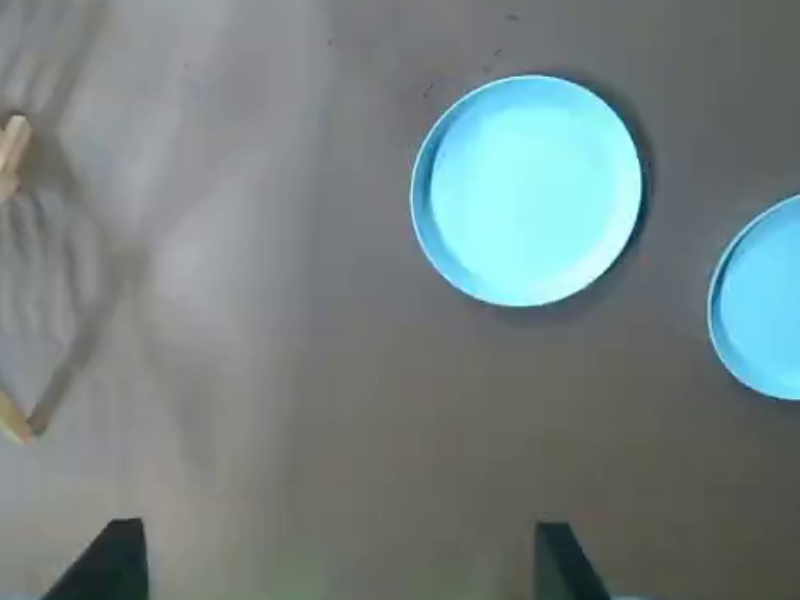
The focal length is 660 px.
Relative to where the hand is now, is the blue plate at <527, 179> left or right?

Right

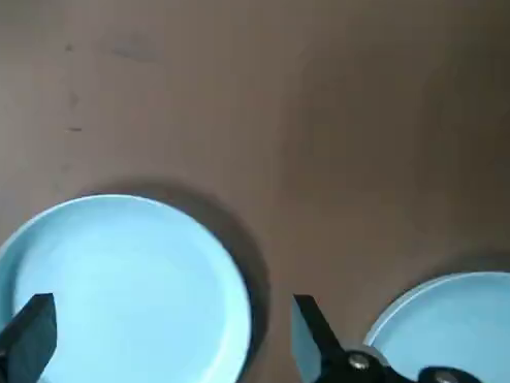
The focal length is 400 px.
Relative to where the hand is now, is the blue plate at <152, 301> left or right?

Left

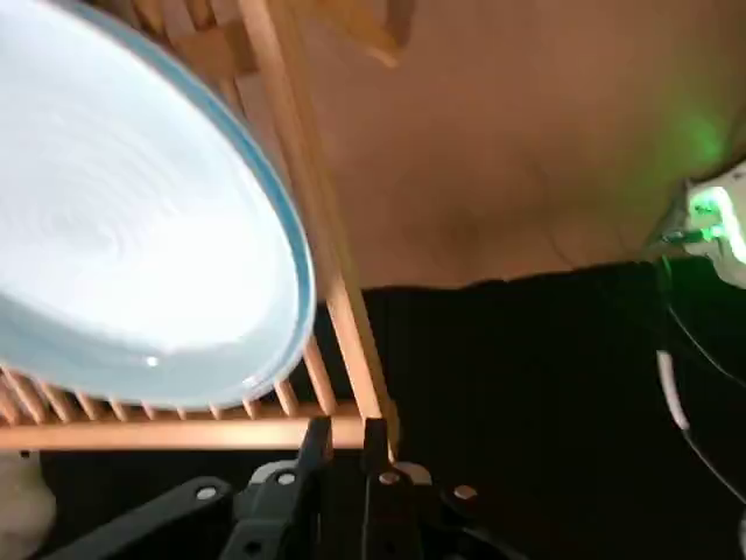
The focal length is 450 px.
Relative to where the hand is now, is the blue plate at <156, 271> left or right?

Left

